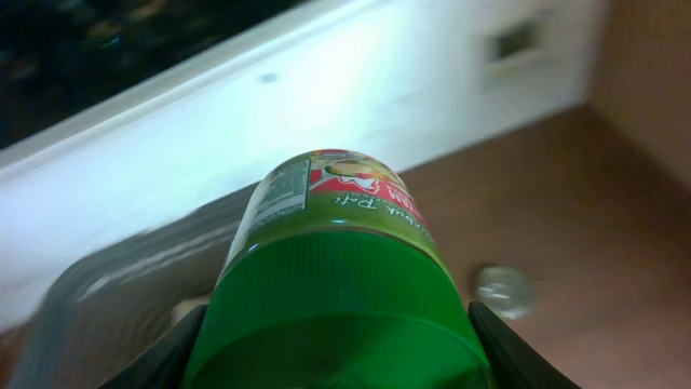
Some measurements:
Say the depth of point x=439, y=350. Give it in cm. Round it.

6cm

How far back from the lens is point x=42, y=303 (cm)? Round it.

50cm

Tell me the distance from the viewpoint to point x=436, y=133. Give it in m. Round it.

0.73m

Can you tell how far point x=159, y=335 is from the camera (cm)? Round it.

64cm

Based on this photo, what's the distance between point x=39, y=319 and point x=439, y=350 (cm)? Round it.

63cm

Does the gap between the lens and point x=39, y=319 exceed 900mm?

no

